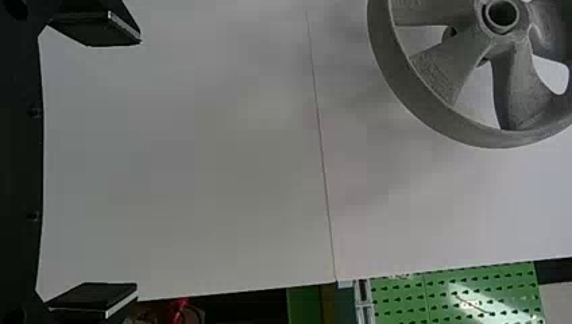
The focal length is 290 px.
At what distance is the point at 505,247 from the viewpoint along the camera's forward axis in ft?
1.306

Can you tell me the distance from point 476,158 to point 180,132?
423 mm

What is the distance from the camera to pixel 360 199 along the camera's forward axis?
0.401 m

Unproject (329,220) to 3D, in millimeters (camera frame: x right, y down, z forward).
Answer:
(58, 76, 398)

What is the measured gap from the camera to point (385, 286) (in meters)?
1.180

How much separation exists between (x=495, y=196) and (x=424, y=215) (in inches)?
4.27

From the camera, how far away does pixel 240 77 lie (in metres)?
0.420

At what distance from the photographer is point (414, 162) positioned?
410 millimetres

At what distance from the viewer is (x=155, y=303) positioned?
0.771 m

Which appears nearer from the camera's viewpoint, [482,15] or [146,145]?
[482,15]

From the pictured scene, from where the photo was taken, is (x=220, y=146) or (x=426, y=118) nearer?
(x=426, y=118)

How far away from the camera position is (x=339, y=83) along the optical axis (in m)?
0.422

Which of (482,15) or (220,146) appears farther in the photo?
(220,146)

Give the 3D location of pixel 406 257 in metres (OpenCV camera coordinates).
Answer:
(0.162, 0.125, 0.393)

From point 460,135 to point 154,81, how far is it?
0.402m

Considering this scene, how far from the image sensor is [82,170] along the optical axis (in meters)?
0.398

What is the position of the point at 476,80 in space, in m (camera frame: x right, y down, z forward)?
(0.281, -0.125, 0.428)

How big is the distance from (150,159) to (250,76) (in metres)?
0.183

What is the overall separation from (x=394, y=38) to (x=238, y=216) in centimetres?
28.2

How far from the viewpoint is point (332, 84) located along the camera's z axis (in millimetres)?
422

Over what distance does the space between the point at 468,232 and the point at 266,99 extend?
33.9 cm
